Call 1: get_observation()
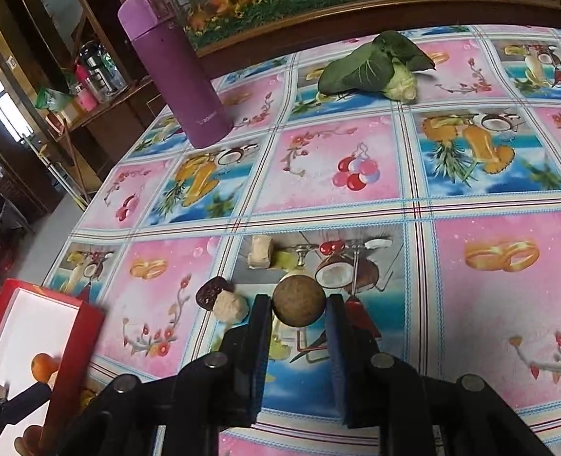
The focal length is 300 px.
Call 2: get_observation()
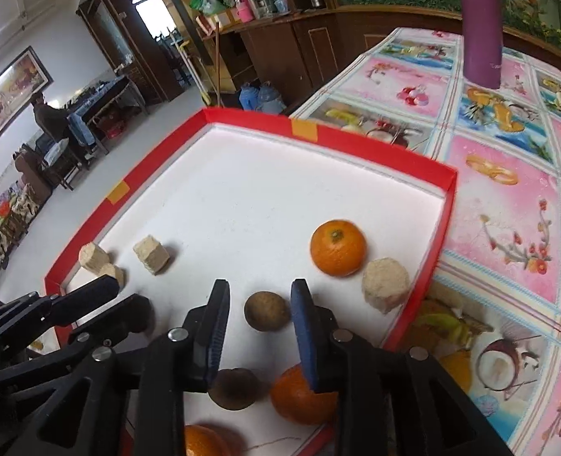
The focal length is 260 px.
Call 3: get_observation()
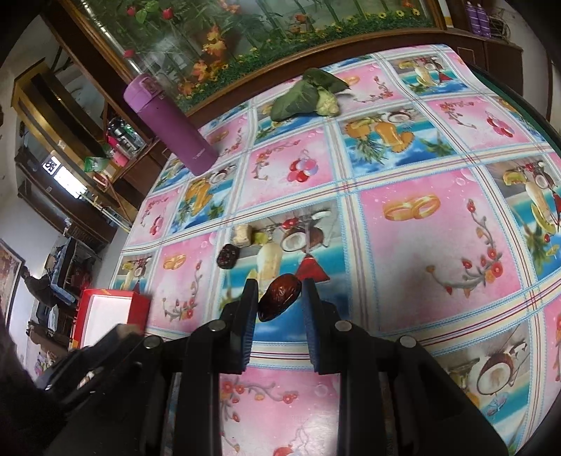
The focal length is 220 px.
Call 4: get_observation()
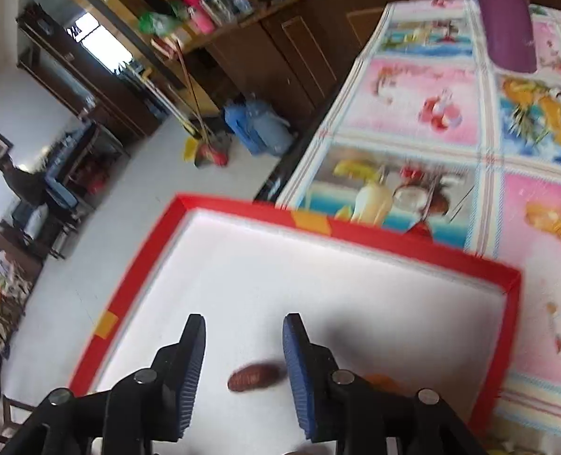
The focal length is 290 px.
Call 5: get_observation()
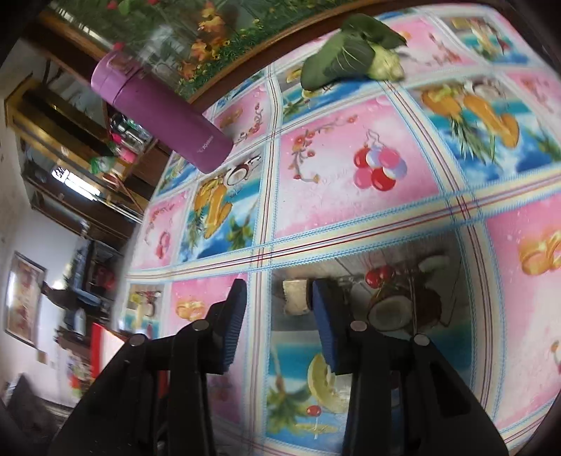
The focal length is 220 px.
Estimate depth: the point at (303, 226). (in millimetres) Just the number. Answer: 156
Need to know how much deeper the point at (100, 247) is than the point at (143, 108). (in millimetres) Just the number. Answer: 2627
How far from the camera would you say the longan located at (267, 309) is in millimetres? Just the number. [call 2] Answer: 124
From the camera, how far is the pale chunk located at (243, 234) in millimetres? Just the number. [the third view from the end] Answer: 212
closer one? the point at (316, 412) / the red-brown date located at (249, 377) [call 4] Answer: point at (316, 412)
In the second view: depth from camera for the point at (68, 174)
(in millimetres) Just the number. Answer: 2651
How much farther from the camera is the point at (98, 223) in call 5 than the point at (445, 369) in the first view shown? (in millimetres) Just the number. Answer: 2547
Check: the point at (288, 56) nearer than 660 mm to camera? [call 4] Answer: No.
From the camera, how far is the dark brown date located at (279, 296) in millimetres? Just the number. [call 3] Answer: 117
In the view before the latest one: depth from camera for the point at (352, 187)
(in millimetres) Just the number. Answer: 210
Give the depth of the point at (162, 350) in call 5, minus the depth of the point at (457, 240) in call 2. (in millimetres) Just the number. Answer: -73
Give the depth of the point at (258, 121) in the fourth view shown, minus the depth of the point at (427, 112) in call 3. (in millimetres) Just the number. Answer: 1236
